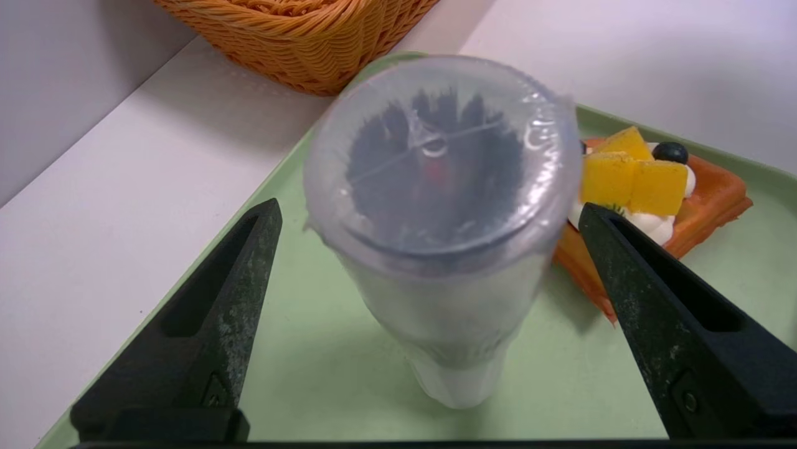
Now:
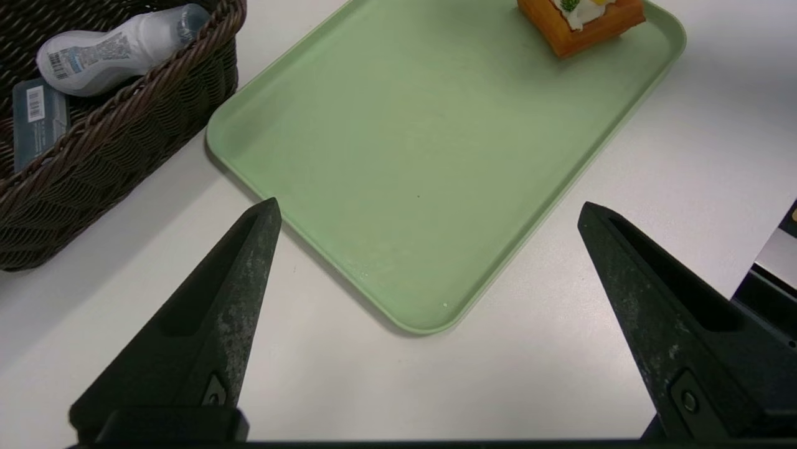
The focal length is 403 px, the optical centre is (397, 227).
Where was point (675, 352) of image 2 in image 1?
on the gripper
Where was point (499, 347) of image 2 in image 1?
out of view
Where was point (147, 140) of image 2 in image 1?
out of view
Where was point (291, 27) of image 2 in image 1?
[106, 320]
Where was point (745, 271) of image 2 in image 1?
out of view
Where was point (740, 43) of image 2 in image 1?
out of view
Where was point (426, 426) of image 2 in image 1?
out of view
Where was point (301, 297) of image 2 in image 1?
out of view
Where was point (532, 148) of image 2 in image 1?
out of view
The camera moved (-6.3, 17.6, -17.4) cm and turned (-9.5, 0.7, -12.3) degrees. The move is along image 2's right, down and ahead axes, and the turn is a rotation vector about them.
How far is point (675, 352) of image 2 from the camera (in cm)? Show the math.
Match in image 1: it moves with the camera, so can't triangulate
Depth by eye ~ 8.0 cm
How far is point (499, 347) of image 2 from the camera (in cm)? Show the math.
Match in image 1: out of view, so can't triangulate
Depth by eye ~ 28.9 cm
